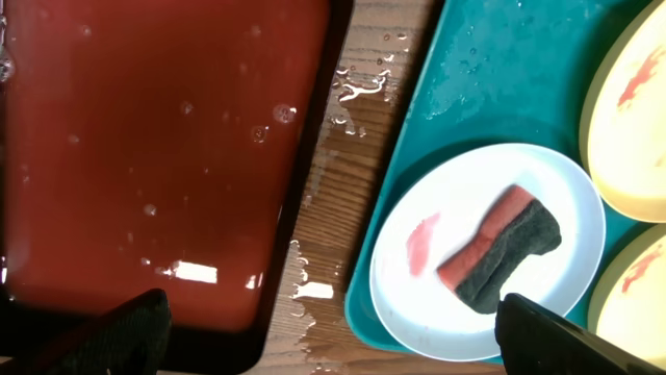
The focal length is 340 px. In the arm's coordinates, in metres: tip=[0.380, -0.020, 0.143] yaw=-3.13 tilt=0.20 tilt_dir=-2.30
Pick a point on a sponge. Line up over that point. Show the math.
Sponge: at (518, 229)
Spot straight below the gripper: (304, 178)
Error right in the picture ~ 0.151 m
Error up in the picture ~ -0.038 m
Picture right, in the arm's axes = (cos(yaw), sin(yaw)) = (cos(-3.13), sin(-3.13)) = (-1.000, -0.012)
Picture up, in the arm's axes = (-sin(yaw), cos(yaw)) = (0.012, -1.000)
Move = error right * picture right + error up * picture up = 0.151 * (-1.000, -0.012) + (-0.038) * (0.012, -1.000) = (-0.151, 0.036) m
Target = tip + move = (0.380, -0.020) + (-0.151, 0.036) = (0.229, 0.016) m
Length of the move = sqrt((-0.151)**2 + 0.036**2) = 0.155 m
Lined up already (within 0.02 m)? 0.155 >= 0.02, so no
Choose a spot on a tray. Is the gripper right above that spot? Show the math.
Tray: at (516, 53)
Spot straight below the gripper: (304, 178)
Error right in the picture ~ 0.142 m
Error up in the picture ~ 0.080 m
Picture right, in the arm's axes = (cos(yaw), sin(yaw)) = (cos(-3.13), sin(-3.13)) = (-1.000, -0.012)
Picture up, in the arm's axes = (-sin(yaw), cos(yaw)) = (0.012, -1.000)
Move = error right * picture right + error up * picture up = 0.142 * (-1.000, -0.012) + 0.080 * (0.012, -1.000) = (-0.141, -0.082) m
Target = tip + move = (0.380, -0.020) + (-0.141, -0.082) = (0.239, -0.102) m
Length of the move = sqrt((-0.141)**2 + (-0.082)**2) = 0.163 m
Lined up (within 0.02 m)? 0.163 >= 0.02, so no
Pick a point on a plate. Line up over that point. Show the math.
Plate: at (622, 129)
Spot straight below the gripper: (304, 178)
Error right in the picture ~ 0.232 m
Error up in the picture ~ 0.030 m
Picture right, in the arm's axes = (cos(yaw), sin(yaw)) = (cos(-3.13), sin(-3.13)) = (-1.000, -0.012)
Picture up, in the arm's axes = (-sin(yaw), cos(yaw)) = (0.012, -1.000)
Move = error right * picture right + error up * picture up = 0.232 * (-1.000, -0.012) + 0.030 * (0.012, -1.000) = (-0.232, -0.033) m
Target = tip + move = (0.380, -0.020) + (-0.232, -0.033) = (0.148, -0.053) m
Length of the move = sqrt((-0.232)**2 + (-0.033)**2) = 0.234 m
Lined up already (within 0.02 m)? 0.234 >= 0.02, so no
